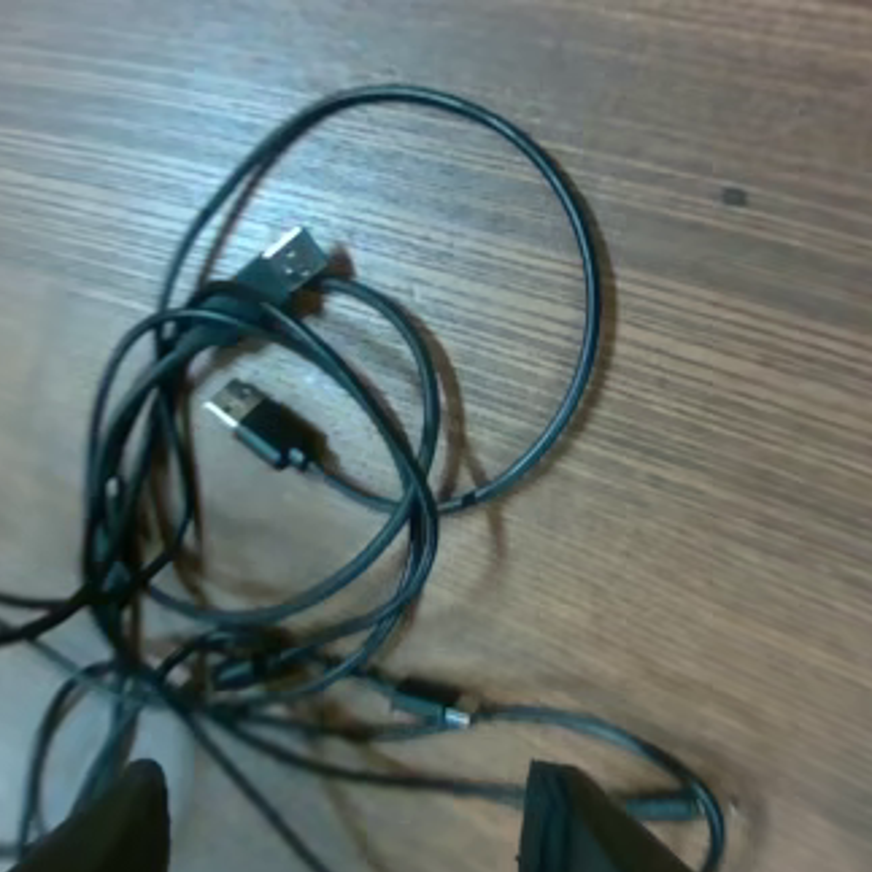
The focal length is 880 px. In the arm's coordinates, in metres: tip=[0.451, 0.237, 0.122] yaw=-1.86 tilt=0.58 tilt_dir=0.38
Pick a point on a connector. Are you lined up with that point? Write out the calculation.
Connector: pixel (268, 427)
Spot straight below the gripper: (557, 634)
Error right in the picture ≈ -0.076 m
Error up in the picture ≈ 0.052 m
Picture right, in the arm's axes = (cos(yaw), sin(yaw)) = (cos(-1.86), sin(-1.86)) = (-0.285, -0.958)
Picture up, in the arm's axes = (-sin(yaw), cos(yaw)) = (0.958, -0.285)
Move = error right * picture right + error up * picture up = -0.076 * (-0.285, -0.958) + 0.052 * (0.958, -0.285) = (0.071, 0.058) m
Target = tip + move = (0.451, 0.237) + (0.071, 0.058) = (0.522, 0.295) m
Distance to move = sqrt(0.071^2 + 0.058^2) = 0.092 m
Lined up (within 0.02 m)? 0.092 >= 0.02, so no
